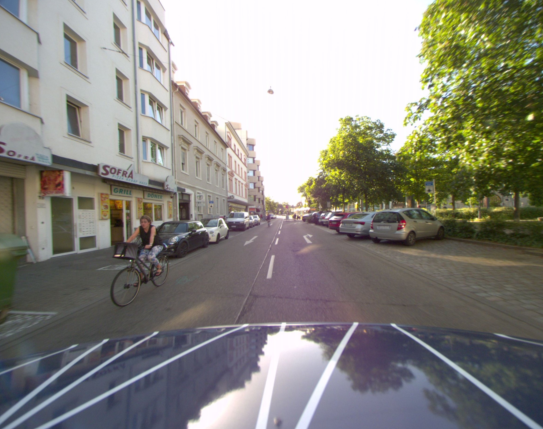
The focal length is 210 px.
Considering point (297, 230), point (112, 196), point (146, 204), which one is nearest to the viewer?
point (112, 196)

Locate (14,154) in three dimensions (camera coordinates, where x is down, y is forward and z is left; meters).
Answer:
(-1.62, 6.29, 6.97)

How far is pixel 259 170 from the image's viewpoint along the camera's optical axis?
77.0 meters

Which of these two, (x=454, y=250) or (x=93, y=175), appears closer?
(x=454, y=250)

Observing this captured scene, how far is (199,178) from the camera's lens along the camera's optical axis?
21.7 m

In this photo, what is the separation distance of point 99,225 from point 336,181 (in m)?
16.8

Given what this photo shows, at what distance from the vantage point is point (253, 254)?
9.46 metres

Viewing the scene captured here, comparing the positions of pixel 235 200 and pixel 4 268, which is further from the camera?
pixel 235 200

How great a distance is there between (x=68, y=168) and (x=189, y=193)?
11.4 m

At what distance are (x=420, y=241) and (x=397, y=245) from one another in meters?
1.04

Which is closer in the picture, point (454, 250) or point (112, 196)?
point (454, 250)

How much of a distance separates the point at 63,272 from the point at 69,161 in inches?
174

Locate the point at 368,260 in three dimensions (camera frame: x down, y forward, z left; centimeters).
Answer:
(163, 732, -345)

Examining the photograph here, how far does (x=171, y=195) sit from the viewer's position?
16217 mm

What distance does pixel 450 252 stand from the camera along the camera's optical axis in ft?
24.9

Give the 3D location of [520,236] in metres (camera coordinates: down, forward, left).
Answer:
(0.76, 6.73, -8.52)

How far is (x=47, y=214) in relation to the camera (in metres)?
8.20

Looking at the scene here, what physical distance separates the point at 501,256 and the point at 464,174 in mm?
3132

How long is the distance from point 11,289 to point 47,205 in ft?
19.5

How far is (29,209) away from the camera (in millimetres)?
7802

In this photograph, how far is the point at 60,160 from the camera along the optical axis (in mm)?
8479

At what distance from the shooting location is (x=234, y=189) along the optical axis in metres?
36.6

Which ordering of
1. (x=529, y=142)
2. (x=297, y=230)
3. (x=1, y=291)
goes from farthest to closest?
1. (x=297, y=230)
2. (x=529, y=142)
3. (x=1, y=291)
